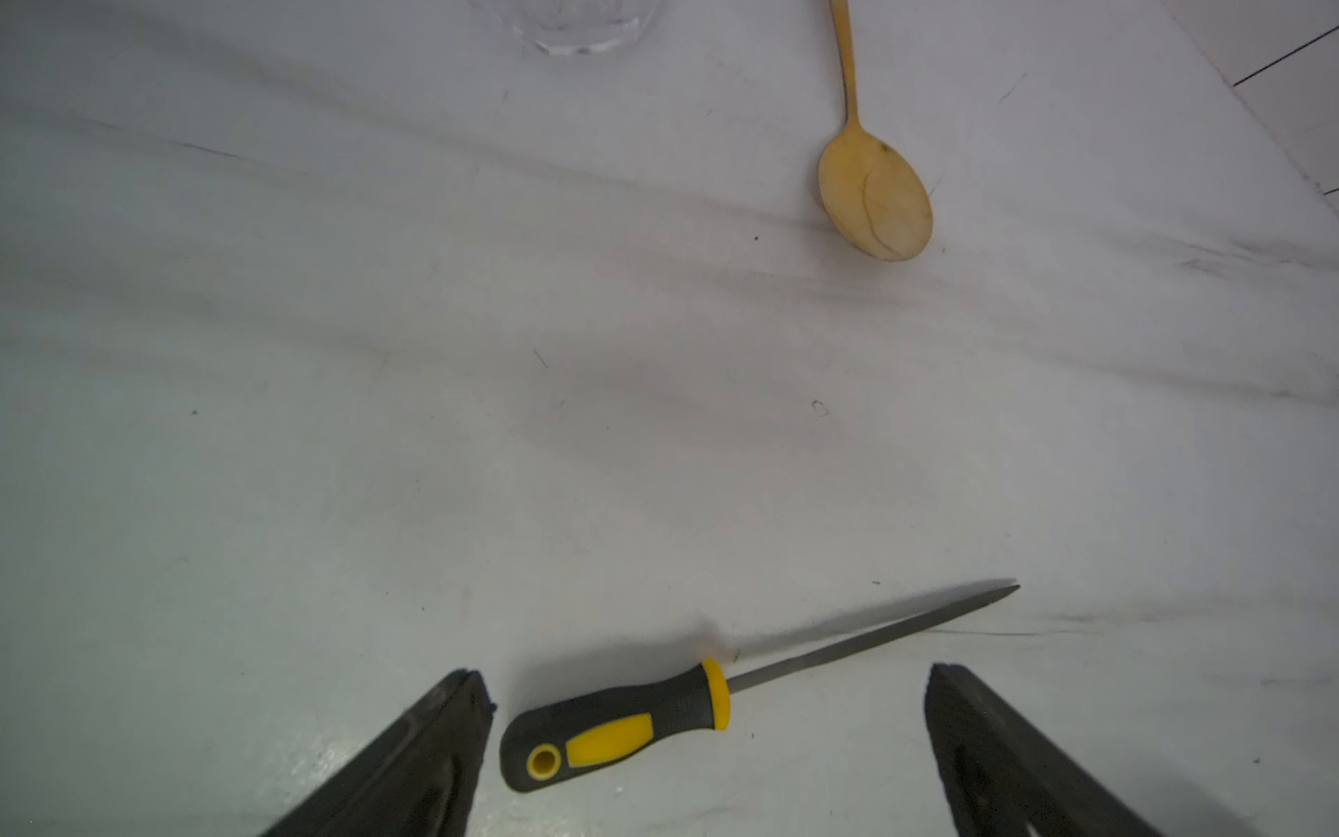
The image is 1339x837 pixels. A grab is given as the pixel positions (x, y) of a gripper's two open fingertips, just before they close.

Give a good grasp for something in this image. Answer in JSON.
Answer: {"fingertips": [[764, 251], [962, 172]]}

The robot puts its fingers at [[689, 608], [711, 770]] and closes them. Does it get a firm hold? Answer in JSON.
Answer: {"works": true}

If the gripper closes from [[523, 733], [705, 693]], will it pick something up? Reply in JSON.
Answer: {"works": false, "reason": "too_narrow"}

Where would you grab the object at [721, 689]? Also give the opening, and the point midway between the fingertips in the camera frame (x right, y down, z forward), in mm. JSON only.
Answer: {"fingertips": [[608, 644], [628, 785]], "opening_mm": 37, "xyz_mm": [-20, 77, 131]}

